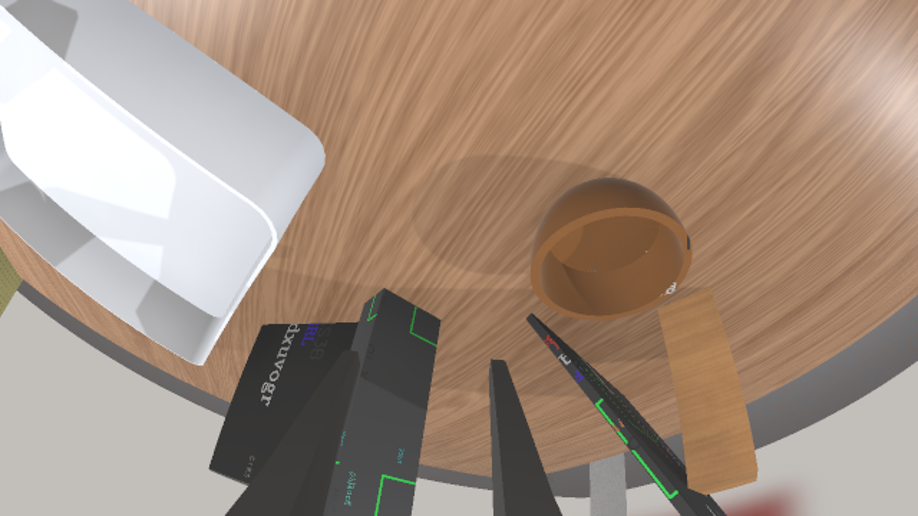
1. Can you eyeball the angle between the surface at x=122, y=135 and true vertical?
About 90 degrees
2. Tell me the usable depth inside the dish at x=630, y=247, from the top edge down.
About 0.020 meters
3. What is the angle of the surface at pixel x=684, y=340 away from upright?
About 0 degrees
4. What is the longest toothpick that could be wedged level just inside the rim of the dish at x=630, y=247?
About 0.052 meters
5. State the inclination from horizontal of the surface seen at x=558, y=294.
About 85 degrees
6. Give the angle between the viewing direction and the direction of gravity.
About 48 degrees
